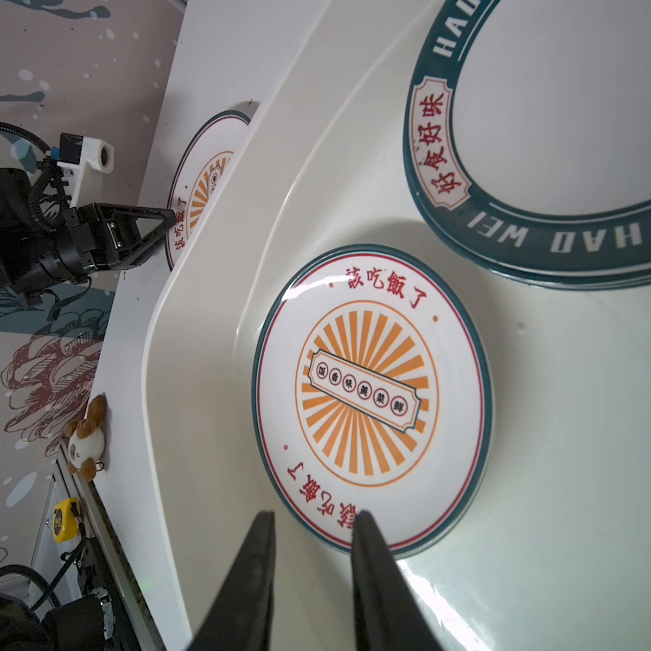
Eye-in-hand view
### Compute the left/right, up/down and forward/back components of the move to the top plate @ (619, 139), in the hand frame. Answer in centimetres.
right by 13.4 cm / up by 8.2 cm / forward by 10.9 cm

